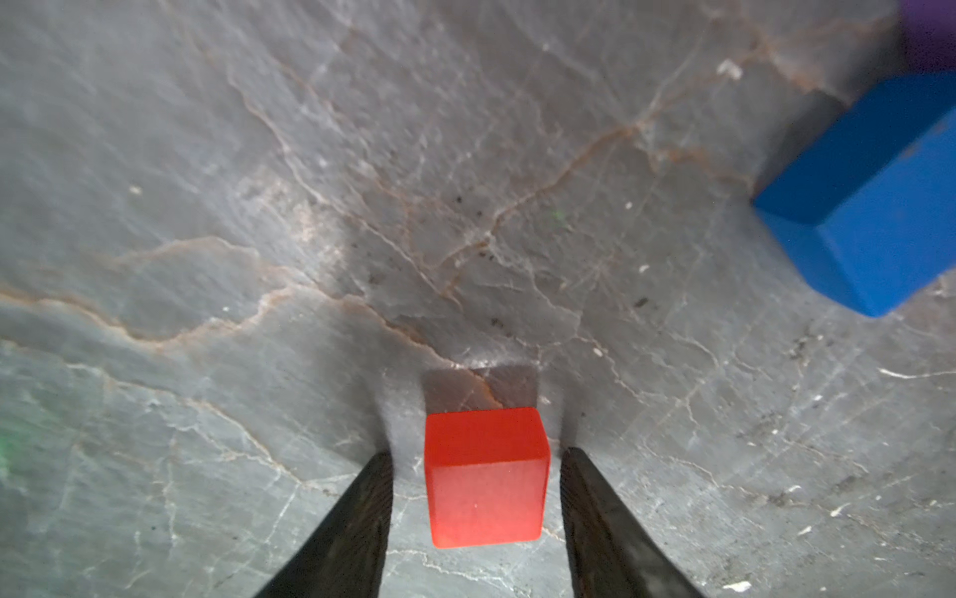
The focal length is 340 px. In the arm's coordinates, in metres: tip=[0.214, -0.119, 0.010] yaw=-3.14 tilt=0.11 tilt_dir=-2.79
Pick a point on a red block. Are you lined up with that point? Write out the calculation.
Red block: at (486, 449)
Where the gripper would land: (474, 477)
Offset right in the picture ≈ 0.002 m
Offset up in the picture ≈ 0.019 m
Picture right, in the arm's axes = (cos(yaw), sin(yaw)) = (cos(-3.14), sin(-3.14)) = (-1.000, -0.002)
Picture up, in the arm's axes = (-sin(yaw), cos(yaw)) = (0.002, -1.000)
Move = offset right × picture right + offset up × picture up = 0.002 × (-1.000, -0.002) + 0.019 × (0.002, -1.000) = (-0.002, -0.019) m
New position = tip + move = (0.214, -0.119) + (-0.002, -0.019) = (0.212, -0.138) m
Length of the move = √((-0.002)² + (-0.019)²) = 0.019 m
Lined up (within 0.02 m)? 0.019 < 0.02, so yes
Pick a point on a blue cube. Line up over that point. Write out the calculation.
Blue cube: at (858, 208)
Where the gripper would land: (474, 477)
Offset right in the picture ≈ 0.063 m
Offset up in the picture ≈ 0.073 m
Picture right, in the arm's axes = (cos(yaw), sin(yaw)) = (cos(-3.14), sin(-3.14)) = (-1.000, -0.002)
Picture up, in the arm's axes = (-sin(yaw), cos(yaw)) = (0.002, -1.000)
Move = offset right × picture right + offset up × picture up = 0.063 × (-1.000, -0.002) + 0.073 × (0.002, -1.000) = (-0.063, -0.073) m
New position = tip + move = (0.214, -0.119) + (-0.063, -0.073) = (0.151, -0.192) m
Length of the move = √((-0.063)² + (-0.073)²) = 0.096 m
Lined up to begin with (within 0.02 m)? 0.096 ≥ 0.02, so no
